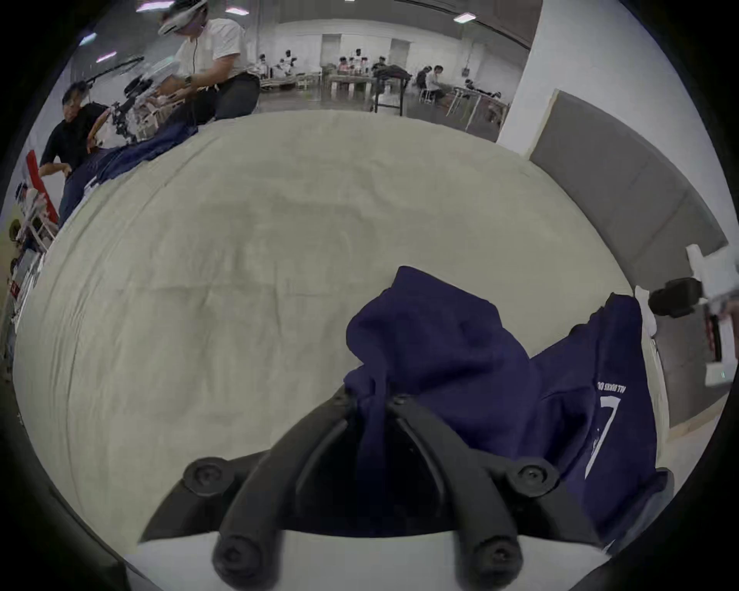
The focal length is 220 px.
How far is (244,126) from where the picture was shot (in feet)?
1.440

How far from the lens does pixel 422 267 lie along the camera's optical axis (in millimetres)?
207

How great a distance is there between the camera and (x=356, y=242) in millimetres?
213

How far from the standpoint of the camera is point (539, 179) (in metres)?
0.503

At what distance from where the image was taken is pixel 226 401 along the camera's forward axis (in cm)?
12.1

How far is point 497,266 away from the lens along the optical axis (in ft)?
0.738

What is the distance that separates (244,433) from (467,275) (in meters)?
0.237

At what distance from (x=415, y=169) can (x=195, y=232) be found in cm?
34.3

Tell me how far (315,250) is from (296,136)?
36.3 cm

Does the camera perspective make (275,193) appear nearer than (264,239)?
No

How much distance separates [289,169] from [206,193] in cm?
13.3

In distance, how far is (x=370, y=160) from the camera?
1.072 ft

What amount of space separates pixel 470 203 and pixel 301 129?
422mm

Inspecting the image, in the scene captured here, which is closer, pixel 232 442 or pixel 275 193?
pixel 232 442

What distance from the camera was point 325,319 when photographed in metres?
0.166

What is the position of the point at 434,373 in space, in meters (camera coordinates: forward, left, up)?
(0.124, -0.039, -0.047)

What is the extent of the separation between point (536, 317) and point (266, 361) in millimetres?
264

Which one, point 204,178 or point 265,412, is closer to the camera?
point 265,412

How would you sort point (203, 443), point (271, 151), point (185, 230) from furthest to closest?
1. point (271, 151)
2. point (185, 230)
3. point (203, 443)

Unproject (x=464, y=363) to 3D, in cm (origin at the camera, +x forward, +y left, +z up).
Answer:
(12.6, -5.9, -4.2)

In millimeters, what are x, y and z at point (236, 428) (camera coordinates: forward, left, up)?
(113, 90, -89)

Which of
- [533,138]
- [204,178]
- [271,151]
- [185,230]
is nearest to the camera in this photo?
[185,230]

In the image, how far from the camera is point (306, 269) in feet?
0.618
